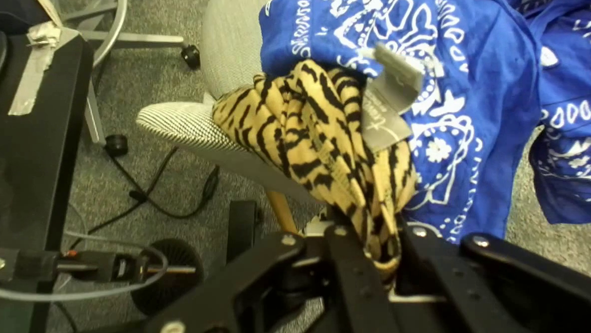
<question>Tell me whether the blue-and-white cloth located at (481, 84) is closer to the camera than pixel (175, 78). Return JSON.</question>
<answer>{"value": true}</answer>
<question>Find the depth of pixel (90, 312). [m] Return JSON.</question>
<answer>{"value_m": 1.054}</answer>
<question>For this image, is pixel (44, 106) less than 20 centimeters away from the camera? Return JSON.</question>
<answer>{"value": false}</answer>
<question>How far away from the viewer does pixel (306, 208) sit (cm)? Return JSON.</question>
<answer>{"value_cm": 103.0}</answer>
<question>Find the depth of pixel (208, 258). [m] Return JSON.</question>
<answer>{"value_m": 1.043}</answer>
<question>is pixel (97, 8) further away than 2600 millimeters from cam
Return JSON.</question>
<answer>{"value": false}</answer>
